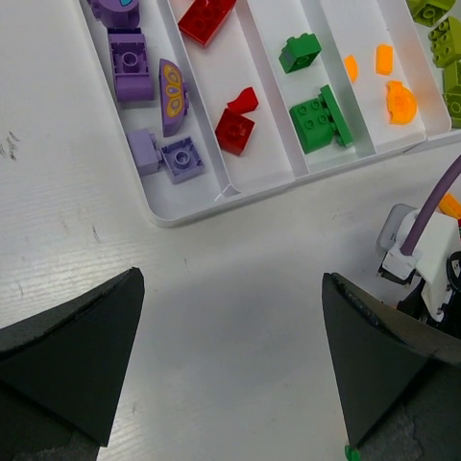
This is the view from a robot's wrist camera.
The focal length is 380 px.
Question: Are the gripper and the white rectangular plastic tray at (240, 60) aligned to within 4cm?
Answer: No

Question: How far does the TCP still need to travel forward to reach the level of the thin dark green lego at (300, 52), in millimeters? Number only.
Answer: 301

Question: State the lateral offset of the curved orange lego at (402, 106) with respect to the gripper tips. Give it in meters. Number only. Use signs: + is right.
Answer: 0.182

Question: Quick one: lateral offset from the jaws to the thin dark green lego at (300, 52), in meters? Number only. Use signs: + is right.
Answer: 0.056

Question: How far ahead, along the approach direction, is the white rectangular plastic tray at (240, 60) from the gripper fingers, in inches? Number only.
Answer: 12.2

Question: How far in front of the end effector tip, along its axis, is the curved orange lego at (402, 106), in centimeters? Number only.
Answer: 30.7

